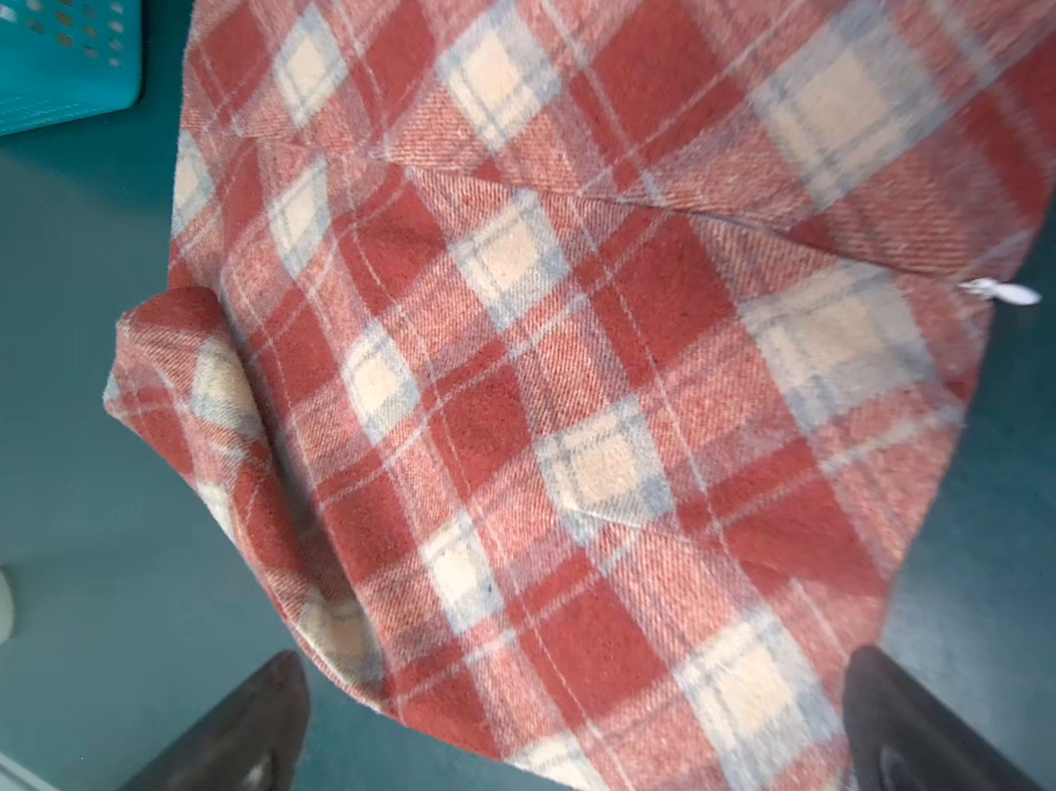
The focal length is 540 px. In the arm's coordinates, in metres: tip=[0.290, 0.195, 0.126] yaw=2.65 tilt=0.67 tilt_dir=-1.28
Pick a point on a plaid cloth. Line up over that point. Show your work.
Plaid cloth: pixel (548, 366)
Where the gripper would land: (712, 526)
Offset right in the picture ≈ -0.067 m
Offset up in the picture ≈ 0.053 m
Picture right, in the arm's axes = (cos(yaw), sin(yaw)) = (cos(2.65), sin(2.65)) = (-0.882, 0.472)
Picture up, in the arm's axes = (-sin(yaw), cos(yaw)) = (-0.472, -0.882)
Move = offset right × picture right + offset up × picture up = -0.067 × (-0.882, 0.472) + 0.053 × (-0.472, -0.882) = (0.034, -0.078) m
New position = tip + move = (0.290, 0.195) + (0.034, -0.078) = (0.324, 0.117) m
Length of the move = √(0.034² + (-0.078)²) = 0.085 m
Already lined up (within 0.02 m)? 0.085 ≥ 0.02, so no
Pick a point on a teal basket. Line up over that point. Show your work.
Teal basket: pixel (24, 55)
Where the gripper would land: (712, 526)
Offset right in the picture ≈ -0.347 m
Offset up in the picture ≈ 0.207 m
Picture right, in the arm's axes = (cos(yaw), sin(yaw)) = (cos(2.65), sin(2.65)) = (-0.882, 0.472)
Picture up, in the arm's axes = (-sin(yaw), cos(yaw)) = (-0.472, -0.882)
Move = offset right × picture right + offset up × picture up = -0.347 × (-0.882, 0.472) + 0.207 × (-0.472, -0.882) = (0.208, -0.346) m
New position = tip + move = (0.290, 0.195) + (0.208, -0.346) = (0.498, -0.151) m
Length of the move = √(0.208² + (-0.346)²) = 0.404 m
Already lined up (within 0.02 m)? 0.404 ≥ 0.02, so no
